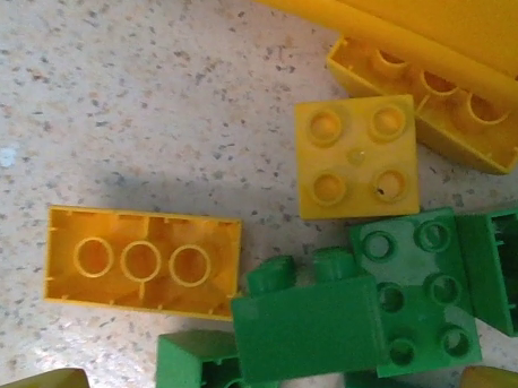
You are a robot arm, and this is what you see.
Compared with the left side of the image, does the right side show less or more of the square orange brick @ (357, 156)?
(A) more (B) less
A
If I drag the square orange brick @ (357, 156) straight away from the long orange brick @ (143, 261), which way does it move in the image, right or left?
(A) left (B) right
B
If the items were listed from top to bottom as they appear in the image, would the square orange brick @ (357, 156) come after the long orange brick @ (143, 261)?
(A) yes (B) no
B
